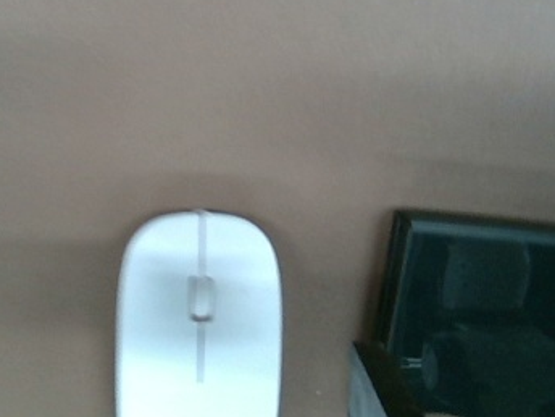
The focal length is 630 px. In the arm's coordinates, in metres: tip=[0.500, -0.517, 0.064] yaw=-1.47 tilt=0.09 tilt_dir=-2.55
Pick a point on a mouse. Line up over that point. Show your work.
Mouse: pixel (197, 364)
Where the gripper would land: (168, 306)
Error right in the image ~ 0.009 m
Error up in the image ~ -0.020 m
Image right, in the arm's axes = (cos(yaw), sin(yaw)) = (cos(-1.47), sin(-1.47)) = (0.101, -0.995)
Image up, in the arm's axes = (-sin(yaw), cos(yaw)) = (0.995, 0.101)
Move = error right * image right + error up * image up = 0.009 * (0.101, -0.995) + (-0.020) * (0.995, 0.101) = (-0.019, -0.011) m
Goal = tip + move = (0.500, -0.517) + (-0.019, -0.011) = (0.481, -0.528) m
Length of the move = sqrt((-0.019)**2 + (-0.011)**2) = 0.022 m
Lined up to begin with (within 0.02 m)? 0.022 >= 0.02, so no
